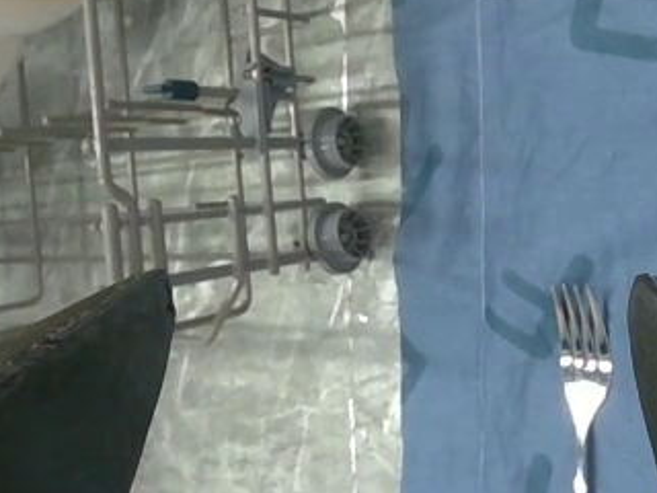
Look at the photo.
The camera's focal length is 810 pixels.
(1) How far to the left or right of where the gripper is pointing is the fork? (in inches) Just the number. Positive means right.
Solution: 2.9
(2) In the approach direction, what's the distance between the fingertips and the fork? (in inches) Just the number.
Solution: 3.8
